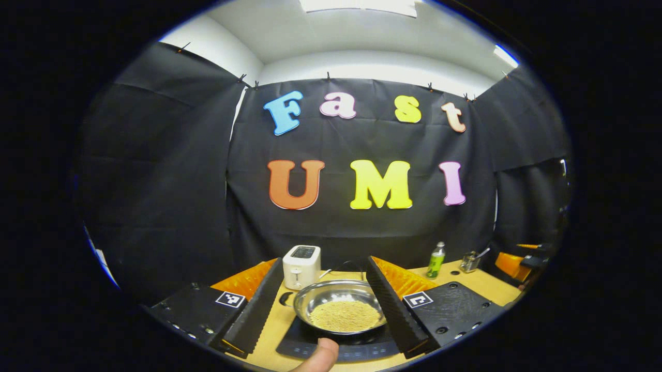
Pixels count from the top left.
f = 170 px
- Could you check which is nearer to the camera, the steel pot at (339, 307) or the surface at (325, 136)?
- The steel pot at (339, 307)
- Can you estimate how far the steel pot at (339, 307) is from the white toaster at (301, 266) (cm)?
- Approximately 21.6cm
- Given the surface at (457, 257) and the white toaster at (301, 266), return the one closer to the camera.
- The white toaster at (301, 266)
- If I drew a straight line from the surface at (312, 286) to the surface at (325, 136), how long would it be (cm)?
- Approximately 87.1cm
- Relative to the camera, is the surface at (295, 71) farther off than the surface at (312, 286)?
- Yes
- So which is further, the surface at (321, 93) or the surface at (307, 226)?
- The surface at (321, 93)
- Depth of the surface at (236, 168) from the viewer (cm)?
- Approximately 92.8cm
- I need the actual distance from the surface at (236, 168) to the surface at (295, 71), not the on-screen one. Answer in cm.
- Approximately 168.0cm
